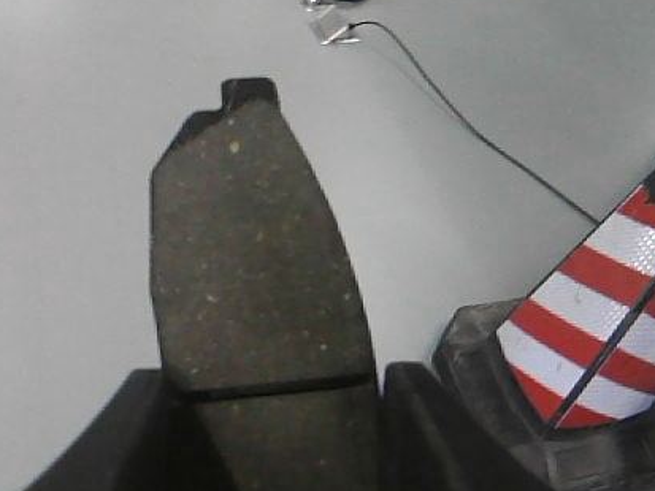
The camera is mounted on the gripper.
In camera coordinates, the point at [448, 59] has a depth of 209 centimetres.
Between the point at [149, 425] and the point at [448, 59], the distance is 208 centimetres.
The depth of the point at [625, 3] is 250 centimetres.
The actual distance between the point at [630, 165] and the point at [509, 154] is close to 31 centimetres.
Between the point at [80, 181] and the point at [164, 357], the one that lies farther from the camera is the point at [80, 181].
Of the point at [149, 425] and the point at [509, 154], the camera is closer to the point at [149, 425].
Measured from the camera, the point at [630, 165] is 194 centimetres away.
